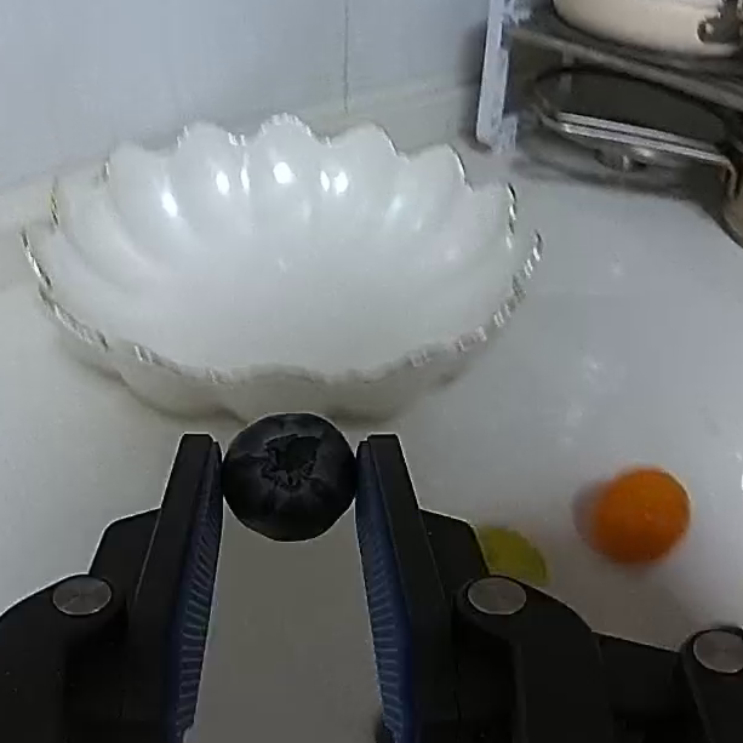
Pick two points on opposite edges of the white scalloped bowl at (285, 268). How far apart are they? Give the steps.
Real span ≈ 26.8 cm
Edge pixels: (32, 267), (535, 267)
Span in pixels = 535 - 32 = 503 px
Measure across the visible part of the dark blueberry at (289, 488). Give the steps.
Real span ≈ 2.2 cm
Edge pixels: (289, 413), (289, 542)
Span in pixels = 542 - 413 = 129 px
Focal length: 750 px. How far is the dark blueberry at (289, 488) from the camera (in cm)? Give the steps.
Distance = focal length × real span / span in pixels = 750 × 2.2 / 129 = 12.8 cm
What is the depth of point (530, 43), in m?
0.572
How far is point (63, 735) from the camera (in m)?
0.055
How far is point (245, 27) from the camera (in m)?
0.523
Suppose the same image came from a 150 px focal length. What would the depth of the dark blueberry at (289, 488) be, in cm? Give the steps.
Distance = focal length × real span / span in pixels = 150 × 2.2 / 129 = 2.6 cm
